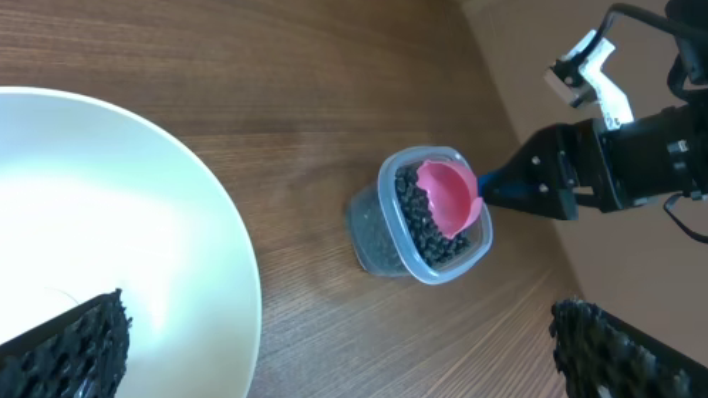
Question: The white bowl at (61,206) is the target. Does the pink plastic scoop at (447,179) need to go farther from the camera or closer to it to reach it? Answer with one word.
Answer: Closer

Question: In relation to the white bowl at (61,206), is the pink plastic scoop at (447,179) right or left in the image?
Answer: Right

